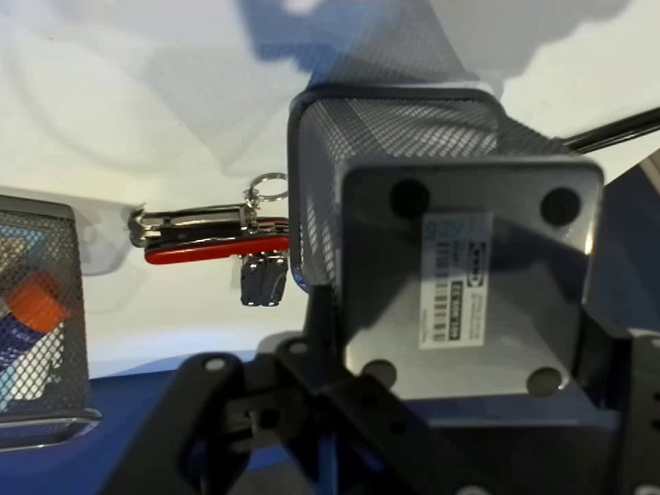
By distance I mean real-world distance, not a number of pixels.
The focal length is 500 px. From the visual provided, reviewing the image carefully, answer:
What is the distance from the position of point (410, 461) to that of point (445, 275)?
0.063 m

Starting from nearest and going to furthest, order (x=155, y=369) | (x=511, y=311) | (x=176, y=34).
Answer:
1. (x=511, y=311)
2. (x=176, y=34)
3. (x=155, y=369)

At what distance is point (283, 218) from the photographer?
31.6cm

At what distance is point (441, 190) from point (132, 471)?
0.086 meters

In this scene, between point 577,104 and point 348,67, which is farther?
point 577,104

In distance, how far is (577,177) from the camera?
122mm

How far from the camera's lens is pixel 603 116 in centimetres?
27.0

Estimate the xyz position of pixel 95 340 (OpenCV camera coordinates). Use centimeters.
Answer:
(-21.9, 8.7, 48.2)

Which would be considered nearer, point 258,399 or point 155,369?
point 258,399

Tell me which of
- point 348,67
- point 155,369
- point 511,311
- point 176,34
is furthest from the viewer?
point 155,369

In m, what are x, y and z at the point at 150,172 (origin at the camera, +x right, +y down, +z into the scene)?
(-0.088, -0.037, 0.253)

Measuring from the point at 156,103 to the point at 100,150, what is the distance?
0.042m

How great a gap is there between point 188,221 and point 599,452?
24.4cm

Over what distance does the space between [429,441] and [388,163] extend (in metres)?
0.065

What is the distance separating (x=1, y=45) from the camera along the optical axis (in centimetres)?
17.3

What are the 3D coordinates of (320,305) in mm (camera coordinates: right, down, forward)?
(-3, 16, 142)

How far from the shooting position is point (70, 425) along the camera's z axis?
255mm

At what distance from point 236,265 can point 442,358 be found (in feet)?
0.849

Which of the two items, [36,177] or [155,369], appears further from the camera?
[155,369]

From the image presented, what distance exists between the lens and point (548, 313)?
0.136m

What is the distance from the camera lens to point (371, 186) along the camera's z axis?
4.73 inches

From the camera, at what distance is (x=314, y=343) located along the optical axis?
12.1cm

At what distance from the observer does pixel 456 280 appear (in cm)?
13.0
